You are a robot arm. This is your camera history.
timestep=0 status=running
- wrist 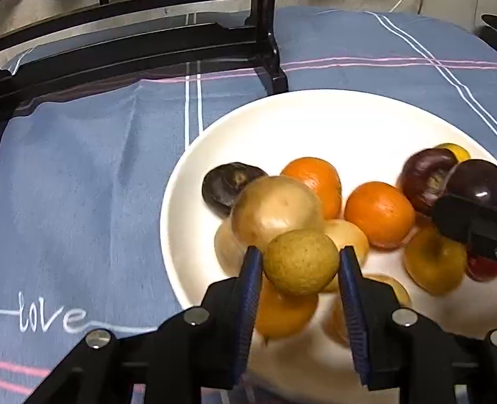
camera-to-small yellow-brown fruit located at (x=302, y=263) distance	11.1 centimetres.
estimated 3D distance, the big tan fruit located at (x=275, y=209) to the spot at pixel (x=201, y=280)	6.3 centimetres.
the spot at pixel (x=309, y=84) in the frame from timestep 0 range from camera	33.0 centimetres.
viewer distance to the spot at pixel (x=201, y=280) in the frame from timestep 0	17.8 centimetres.
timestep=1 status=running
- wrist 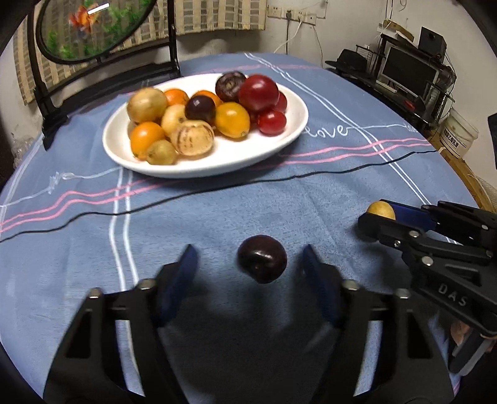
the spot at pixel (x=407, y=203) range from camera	16.2 centimetres.
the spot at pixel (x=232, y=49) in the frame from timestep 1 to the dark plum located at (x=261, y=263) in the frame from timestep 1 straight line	112.5 centimetres.
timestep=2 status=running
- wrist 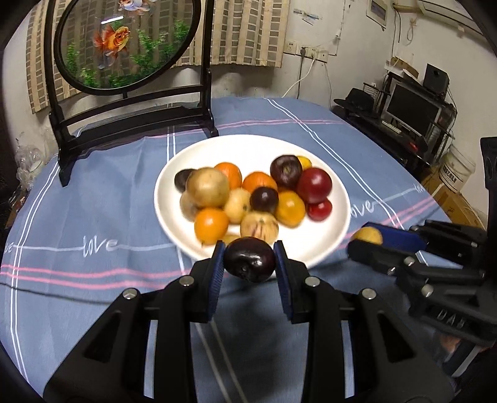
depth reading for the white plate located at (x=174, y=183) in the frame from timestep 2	24.3 centimetres.
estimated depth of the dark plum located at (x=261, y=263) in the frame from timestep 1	10.9 centimetres.
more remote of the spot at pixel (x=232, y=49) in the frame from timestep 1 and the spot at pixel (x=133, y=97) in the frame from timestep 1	The spot at pixel (x=232, y=49) in the frame from timestep 1.
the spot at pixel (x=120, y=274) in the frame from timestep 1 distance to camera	11.2 centimetres.
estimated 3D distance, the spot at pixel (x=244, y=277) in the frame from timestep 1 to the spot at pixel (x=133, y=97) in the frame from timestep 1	19.9 centimetres.
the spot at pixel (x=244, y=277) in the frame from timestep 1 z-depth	12.0 centimetres.
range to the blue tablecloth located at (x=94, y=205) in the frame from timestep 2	21.7 centimetres.
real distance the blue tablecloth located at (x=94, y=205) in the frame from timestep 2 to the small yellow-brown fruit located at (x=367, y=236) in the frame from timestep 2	33.4 centimetres.
